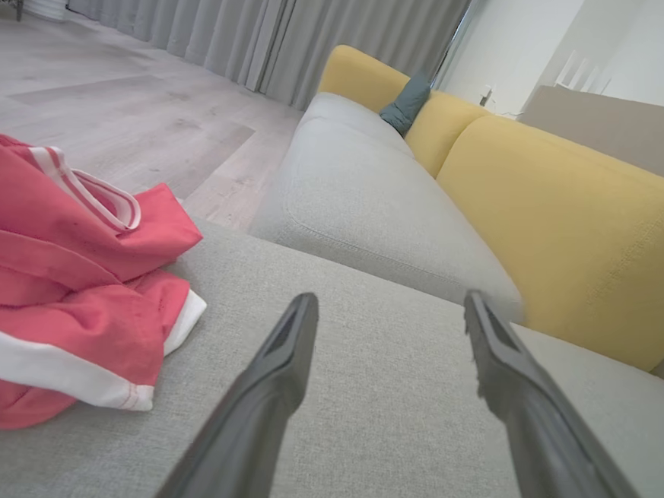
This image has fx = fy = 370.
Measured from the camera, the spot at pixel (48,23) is 2.63 m away.
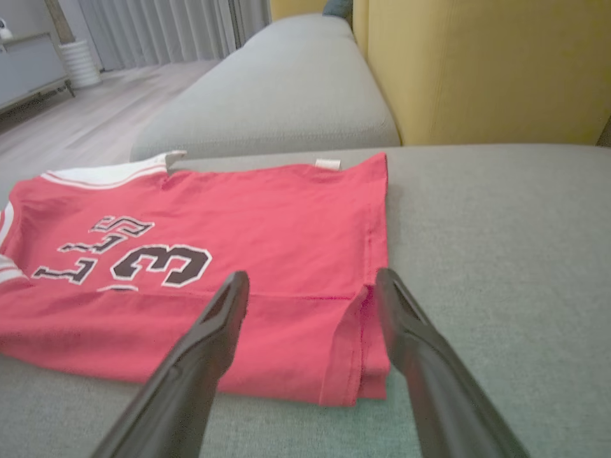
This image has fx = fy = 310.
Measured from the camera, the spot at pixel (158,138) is 0.64 m away.
